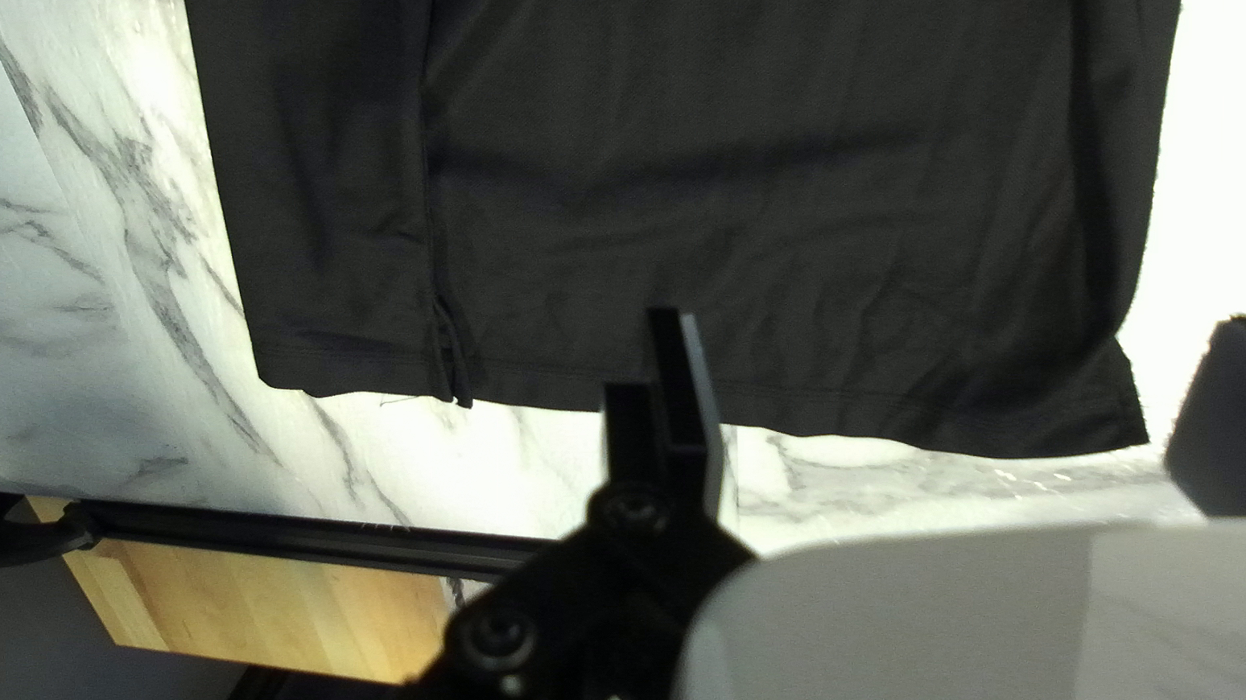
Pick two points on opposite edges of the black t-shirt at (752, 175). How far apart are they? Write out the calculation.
Physical size ≈ 35.3 cm
Edge pixels: (216, 175), (1153, 175)
Size in the image = 1153 - 216 = 937 px
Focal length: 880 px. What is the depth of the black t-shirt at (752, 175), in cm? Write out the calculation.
Distance from the camera = focal length · physical size / size in the image = 880 · 35.3 / 937 = 33.2 cm
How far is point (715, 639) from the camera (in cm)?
7.7
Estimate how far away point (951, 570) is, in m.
0.08
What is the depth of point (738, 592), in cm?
8.1
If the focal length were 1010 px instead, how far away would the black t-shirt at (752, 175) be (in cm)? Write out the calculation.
Distance from the camera = focal length · physical size / size in the image = 1010 · 35.3 / 937 = 38.1 cm
